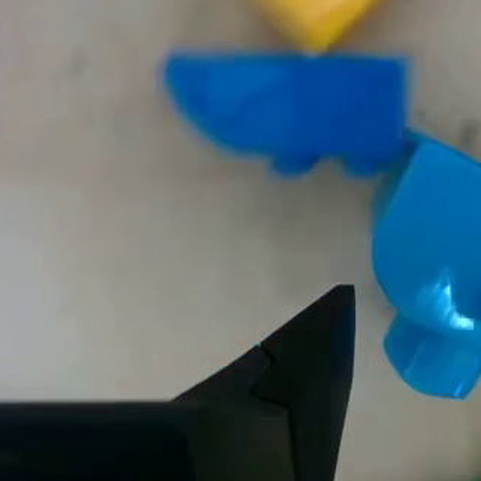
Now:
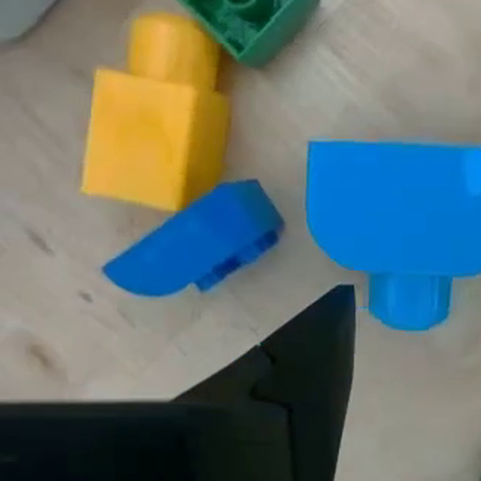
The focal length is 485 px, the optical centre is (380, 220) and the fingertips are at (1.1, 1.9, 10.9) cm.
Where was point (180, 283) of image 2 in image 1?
[260, 145]
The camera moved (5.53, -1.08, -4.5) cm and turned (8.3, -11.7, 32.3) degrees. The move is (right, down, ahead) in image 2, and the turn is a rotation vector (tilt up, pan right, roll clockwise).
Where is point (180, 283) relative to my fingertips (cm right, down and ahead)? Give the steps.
Same point in image 1: (260, 145)
Lens distortion: small
Without the rotation = (260, 145) rotated by (-8.3, 11.7, -32.3) degrees = (355, 260)
Disparity in x = 355 - 180 = 175 px
Pixels from centre = 355 - 380 = -25 px
Depth = (focal length × move right - pixels from centre × move ahead) / disparity = (485 × 5.53 - (-25) × (-4.5)) / 175 = (2682.05 - 112.5) / 175 = 2569.55 / 175 = 14.7 cm
Right of the camera = (x - centre x) × depth / focal length = (180 - 380) × 14.7 / 485 = -6.1 cm
Down from the camera = (y - centre y) × depth / focal length = (283 - 220) × 14.7 / 485 = 1.9 cm
From the fingertips = (right, down, depth) - fingertips = (-6.1, 1.9, 14.7) - (1.1, 1.9, 10.9) = (-7.2, 0.0, 3.8) cm
Would the fingertips close on that exact spot? no
